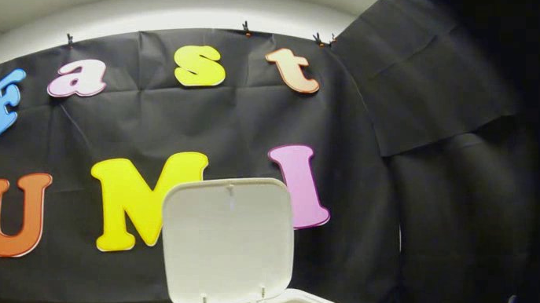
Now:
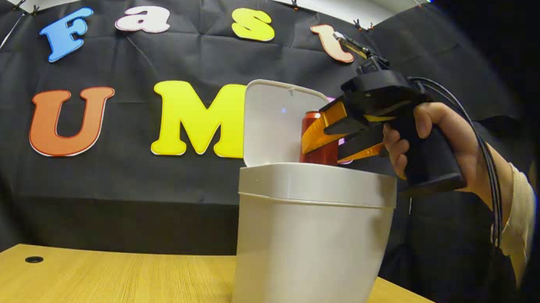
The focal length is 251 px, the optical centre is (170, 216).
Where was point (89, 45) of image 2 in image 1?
[23, 119]
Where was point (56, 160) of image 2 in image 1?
[4, 261]
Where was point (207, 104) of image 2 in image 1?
[151, 185]
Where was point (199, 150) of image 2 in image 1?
[149, 241]
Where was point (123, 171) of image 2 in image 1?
[72, 271]
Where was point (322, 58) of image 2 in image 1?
[282, 94]
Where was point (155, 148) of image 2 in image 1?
[101, 244]
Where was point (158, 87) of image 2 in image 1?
[95, 170]
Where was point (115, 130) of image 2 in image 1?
[57, 225]
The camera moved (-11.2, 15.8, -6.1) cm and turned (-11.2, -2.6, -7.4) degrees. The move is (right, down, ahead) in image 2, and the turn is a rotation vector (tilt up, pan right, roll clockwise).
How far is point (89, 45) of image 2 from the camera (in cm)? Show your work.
In image 1: (23, 119)
Lens distortion: too large to triangulate
Estimated depth ≈ 67.8 cm
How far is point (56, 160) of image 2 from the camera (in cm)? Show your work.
In image 1: (4, 261)
Lens distortion: too large to triangulate
Estimated depth ≈ 71.2 cm
